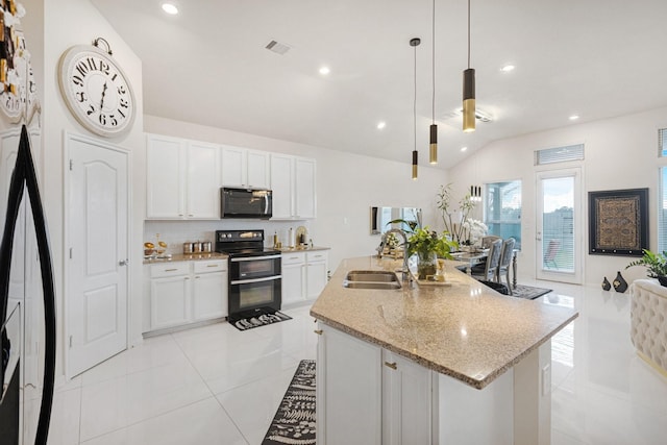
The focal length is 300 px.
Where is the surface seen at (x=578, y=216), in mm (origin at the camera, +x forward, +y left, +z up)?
(6105, -4930, 126)

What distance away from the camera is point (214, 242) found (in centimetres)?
450

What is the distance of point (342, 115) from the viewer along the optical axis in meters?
5.04

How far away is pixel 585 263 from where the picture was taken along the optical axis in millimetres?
5984

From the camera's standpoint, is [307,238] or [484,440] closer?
[484,440]

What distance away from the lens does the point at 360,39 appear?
319 centimetres

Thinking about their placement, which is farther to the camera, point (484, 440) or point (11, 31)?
point (484, 440)

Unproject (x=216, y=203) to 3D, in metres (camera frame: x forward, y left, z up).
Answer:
(4.18, 1.61, 0.26)

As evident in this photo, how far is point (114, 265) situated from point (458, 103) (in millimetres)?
5148

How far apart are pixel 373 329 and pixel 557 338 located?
3.31 m

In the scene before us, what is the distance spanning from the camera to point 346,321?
1406 mm

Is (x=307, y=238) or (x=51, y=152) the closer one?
(x=51, y=152)

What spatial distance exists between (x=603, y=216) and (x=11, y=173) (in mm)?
7709

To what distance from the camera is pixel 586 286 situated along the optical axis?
19.5 ft

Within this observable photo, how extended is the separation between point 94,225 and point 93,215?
10 centimetres

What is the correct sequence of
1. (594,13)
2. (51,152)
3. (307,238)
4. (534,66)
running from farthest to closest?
(307,238) → (534,66) → (594,13) → (51,152)

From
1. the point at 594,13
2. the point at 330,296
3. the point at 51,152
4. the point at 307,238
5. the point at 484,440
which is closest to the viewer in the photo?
the point at 484,440

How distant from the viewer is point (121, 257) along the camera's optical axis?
3055mm

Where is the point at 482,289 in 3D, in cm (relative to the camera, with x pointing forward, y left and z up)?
(208, -102, -46)

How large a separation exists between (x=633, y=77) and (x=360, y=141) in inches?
160

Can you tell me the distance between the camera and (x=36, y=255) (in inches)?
21.8

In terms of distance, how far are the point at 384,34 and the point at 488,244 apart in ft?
13.0

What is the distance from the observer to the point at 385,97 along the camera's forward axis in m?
4.67
